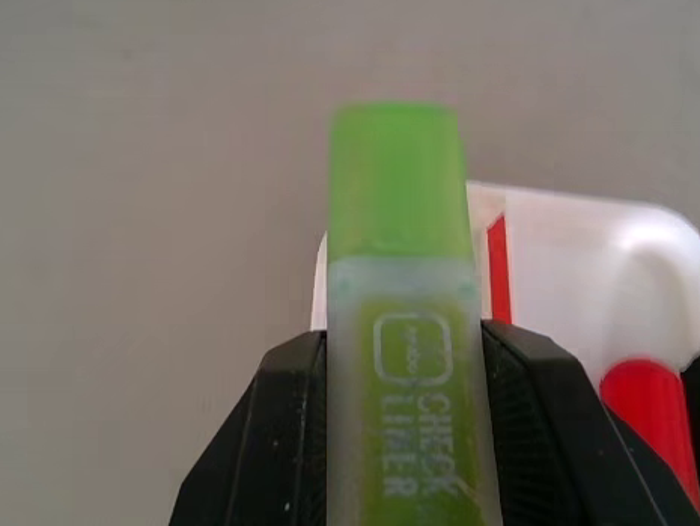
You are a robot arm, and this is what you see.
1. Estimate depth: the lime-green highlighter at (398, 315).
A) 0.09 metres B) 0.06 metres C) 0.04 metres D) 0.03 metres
A)
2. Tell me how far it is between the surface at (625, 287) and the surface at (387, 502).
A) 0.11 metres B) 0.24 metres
A)
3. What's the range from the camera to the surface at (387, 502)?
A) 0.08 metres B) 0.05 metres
A)
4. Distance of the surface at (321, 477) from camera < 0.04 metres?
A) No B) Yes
A)
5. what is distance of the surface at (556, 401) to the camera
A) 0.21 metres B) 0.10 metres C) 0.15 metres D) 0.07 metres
D)
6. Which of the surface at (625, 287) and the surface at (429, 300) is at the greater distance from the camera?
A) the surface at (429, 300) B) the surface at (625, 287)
B)
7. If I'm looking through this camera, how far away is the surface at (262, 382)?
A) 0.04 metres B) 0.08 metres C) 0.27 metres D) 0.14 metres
B)
